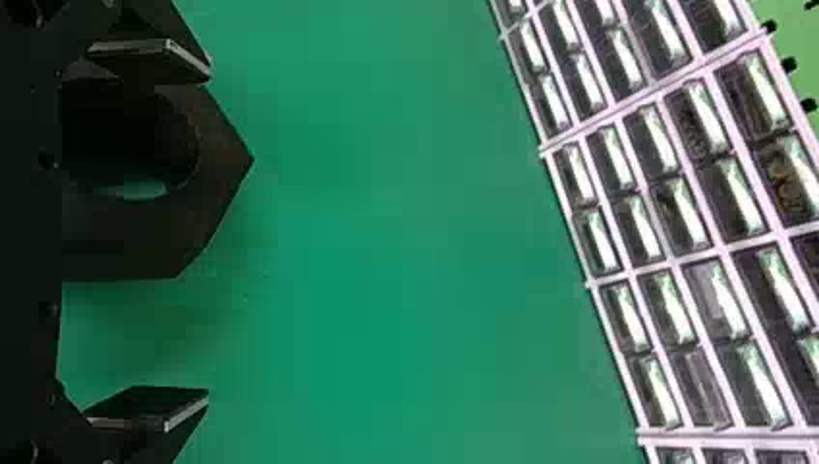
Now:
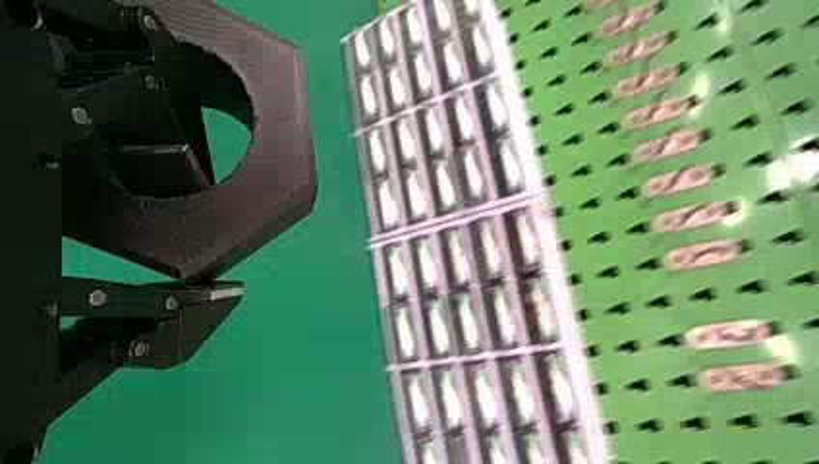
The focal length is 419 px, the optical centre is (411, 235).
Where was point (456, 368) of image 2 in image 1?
[677, 271]
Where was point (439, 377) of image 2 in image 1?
[654, 286]
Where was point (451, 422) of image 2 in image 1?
[680, 335]
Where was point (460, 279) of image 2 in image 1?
[666, 165]
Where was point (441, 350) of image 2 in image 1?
[652, 254]
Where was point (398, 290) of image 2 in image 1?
[584, 196]
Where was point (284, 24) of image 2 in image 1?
out of view
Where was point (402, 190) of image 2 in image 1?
[570, 81]
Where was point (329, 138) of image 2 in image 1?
[475, 44]
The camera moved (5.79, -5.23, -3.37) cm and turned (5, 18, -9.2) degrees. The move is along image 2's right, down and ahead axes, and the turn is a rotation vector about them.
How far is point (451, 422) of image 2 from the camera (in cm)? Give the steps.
In image 1: (680, 335)
Lens distortion: small
Corrected for the turn = (680, 335) rotated by (-5, -18, 9.2) degrees = (507, 387)
Disparity in x = 507 - 451 = 56 px
Pixels from centre = 507 - 411 = 96 px
Depth = (focal length * move right - pixels from centre * move ahead) / disparity = (419 * 5.79 - 96 * (-3.37)) / 56 = (2426.01 - (-323.52)) / 56 = 2749.53 / 56 = 49.1 cm
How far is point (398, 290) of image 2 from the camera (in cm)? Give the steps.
In image 1: (584, 196)
Lens distortion: small
Corrected for the turn = (584, 196) rotated by (-5, -18, 9.2) degrees = (445, 250)
Disparity in x = 445 - 398 = 47 px
Pixels from centre = 445 - 411 = 34 px
Depth = (focal length * move right - pixels from centre * move ahead) / disparity = (419 * 5.79 - 34 * (-3.37)) / 47 = (2426.01 - (-114.58)) / 47 = 2540.59 / 47 = 54.1 cm
